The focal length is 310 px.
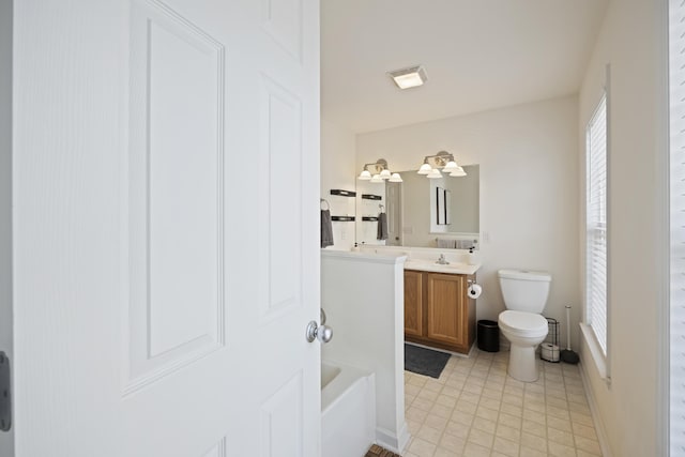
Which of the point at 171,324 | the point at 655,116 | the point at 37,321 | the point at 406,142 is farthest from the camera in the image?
the point at 406,142

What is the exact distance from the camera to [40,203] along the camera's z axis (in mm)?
357

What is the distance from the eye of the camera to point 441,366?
9.02 feet

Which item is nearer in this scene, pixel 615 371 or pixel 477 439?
pixel 615 371

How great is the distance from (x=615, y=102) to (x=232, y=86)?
1.81m

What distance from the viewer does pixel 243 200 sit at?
68cm

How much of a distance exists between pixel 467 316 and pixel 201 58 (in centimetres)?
293

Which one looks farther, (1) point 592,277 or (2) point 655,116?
(1) point 592,277

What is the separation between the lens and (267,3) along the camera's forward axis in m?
0.77

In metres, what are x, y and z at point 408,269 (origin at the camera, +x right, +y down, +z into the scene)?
(0.67, 0.41, 3.11)

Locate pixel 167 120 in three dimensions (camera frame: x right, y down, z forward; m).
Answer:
(-0.30, -0.18, 0.52)

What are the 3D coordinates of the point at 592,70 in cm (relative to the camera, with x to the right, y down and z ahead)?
(173, -110, 213)

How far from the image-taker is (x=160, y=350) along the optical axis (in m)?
0.51

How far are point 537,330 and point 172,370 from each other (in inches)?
105

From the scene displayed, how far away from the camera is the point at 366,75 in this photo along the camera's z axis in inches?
95.2

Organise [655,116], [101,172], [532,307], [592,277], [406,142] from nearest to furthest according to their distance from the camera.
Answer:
[101,172], [655,116], [592,277], [532,307], [406,142]

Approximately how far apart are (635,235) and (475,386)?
5.57 feet

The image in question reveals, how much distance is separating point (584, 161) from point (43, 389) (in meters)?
3.17

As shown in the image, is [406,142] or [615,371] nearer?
[615,371]

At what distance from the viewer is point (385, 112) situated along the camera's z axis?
10.7 ft

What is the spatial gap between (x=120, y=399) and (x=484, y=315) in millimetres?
3418

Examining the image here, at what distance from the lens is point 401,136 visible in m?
3.72

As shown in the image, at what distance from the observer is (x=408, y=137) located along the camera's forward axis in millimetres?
3678
